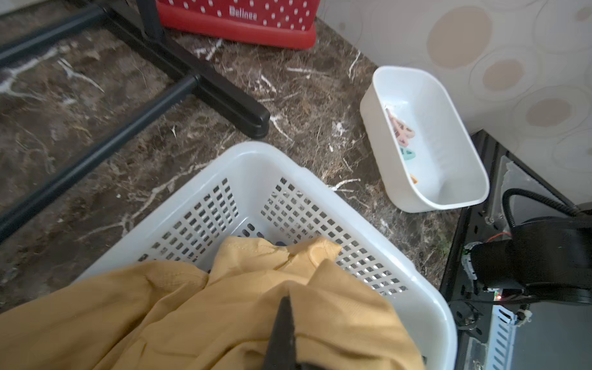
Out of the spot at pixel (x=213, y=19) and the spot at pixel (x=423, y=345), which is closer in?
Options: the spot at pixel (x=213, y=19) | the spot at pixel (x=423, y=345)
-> the spot at pixel (x=423, y=345)
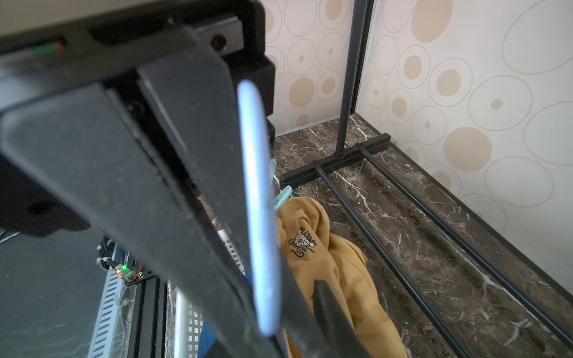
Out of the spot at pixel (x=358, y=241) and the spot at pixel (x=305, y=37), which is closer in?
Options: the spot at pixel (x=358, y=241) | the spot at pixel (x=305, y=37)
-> the spot at pixel (x=358, y=241)
